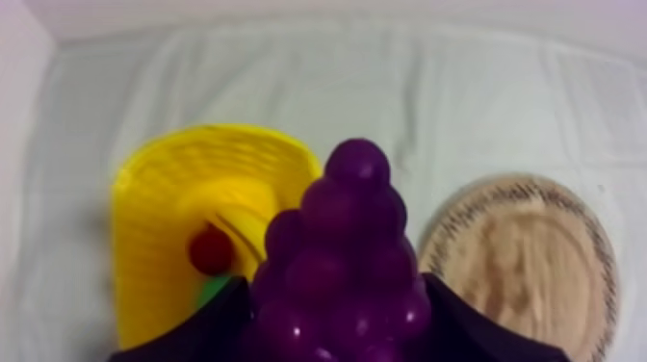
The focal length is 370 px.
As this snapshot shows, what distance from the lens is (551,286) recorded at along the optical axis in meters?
0.413

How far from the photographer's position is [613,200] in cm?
44.7

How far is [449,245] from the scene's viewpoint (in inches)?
16.45

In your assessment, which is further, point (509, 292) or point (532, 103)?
point (532, 103)

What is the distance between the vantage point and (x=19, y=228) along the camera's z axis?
1.311 ft

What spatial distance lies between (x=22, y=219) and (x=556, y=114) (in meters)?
0.816

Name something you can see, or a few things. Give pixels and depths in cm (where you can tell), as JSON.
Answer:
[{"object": "board", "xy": [525, 265], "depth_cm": 41.7}, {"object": "grapes", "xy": [337, 260]}, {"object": "small red fruit", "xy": [210, 250], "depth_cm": 37.9}, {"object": "basket", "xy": [154, 241], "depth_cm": 34.4}]

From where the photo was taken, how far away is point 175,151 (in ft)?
1.107

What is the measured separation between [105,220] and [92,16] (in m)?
0.316

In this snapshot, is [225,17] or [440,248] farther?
[225,17]

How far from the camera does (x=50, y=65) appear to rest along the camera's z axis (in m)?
0.473

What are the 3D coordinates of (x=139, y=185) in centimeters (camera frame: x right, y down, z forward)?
(-17.5, 0.1, 32.4)

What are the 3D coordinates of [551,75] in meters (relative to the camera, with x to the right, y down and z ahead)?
(0.373, -0.178, 0.508)

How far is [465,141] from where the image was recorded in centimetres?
46.3

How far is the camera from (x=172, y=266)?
14.23 inches

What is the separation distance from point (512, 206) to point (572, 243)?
0.116 metres

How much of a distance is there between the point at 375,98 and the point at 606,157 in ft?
1.296
